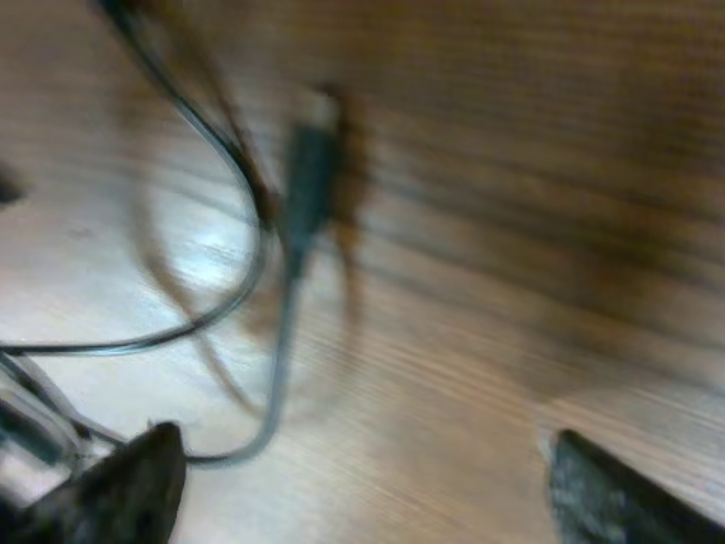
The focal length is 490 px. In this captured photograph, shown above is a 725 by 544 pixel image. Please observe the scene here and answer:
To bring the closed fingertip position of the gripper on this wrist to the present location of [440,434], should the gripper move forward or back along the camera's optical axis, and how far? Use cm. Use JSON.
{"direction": "forward", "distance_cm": 3.1}

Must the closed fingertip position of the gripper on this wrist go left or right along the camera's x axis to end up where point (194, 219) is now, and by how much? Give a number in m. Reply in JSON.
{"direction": "left", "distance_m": 0.050}

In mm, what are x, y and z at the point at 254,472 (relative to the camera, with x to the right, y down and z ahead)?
(-40, 75, 183)

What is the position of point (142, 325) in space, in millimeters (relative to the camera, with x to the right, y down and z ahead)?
(-81, 20, 183)

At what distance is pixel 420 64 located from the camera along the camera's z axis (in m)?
0.091

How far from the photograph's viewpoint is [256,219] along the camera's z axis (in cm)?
13.0

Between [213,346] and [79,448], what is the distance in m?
0.159

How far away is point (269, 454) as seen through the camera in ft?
0.566

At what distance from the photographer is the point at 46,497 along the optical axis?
0.064 metres

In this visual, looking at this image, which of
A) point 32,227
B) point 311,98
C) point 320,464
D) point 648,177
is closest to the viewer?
point 648,177

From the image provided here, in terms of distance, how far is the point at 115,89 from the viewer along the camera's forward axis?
0.138 m

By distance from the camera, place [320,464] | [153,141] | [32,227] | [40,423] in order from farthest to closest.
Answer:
1. [40,423]
2. [32,227]
3. [320,464]
4. [153,141]

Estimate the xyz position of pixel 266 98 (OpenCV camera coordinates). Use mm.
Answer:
(-22, -40, 112)

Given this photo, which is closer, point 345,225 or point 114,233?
point 345,225

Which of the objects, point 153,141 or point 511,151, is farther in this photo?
point 153,141

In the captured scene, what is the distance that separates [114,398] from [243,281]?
0.404 ft

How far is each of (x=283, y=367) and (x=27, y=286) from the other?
148 mm

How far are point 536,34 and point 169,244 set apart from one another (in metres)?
0.119

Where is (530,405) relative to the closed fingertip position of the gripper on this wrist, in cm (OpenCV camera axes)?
(3.6, -0.5, 1.4)

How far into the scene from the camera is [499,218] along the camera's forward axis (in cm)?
9.5

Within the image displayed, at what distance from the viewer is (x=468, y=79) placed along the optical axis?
8.8cm

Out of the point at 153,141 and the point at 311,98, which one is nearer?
the point at 311,98

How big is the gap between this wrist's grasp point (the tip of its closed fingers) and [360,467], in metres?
0.060

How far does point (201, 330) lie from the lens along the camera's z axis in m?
0.164

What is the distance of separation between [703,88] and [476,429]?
85 millimetres

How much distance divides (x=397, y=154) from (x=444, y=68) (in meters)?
0.019

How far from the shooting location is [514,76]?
0.083 m
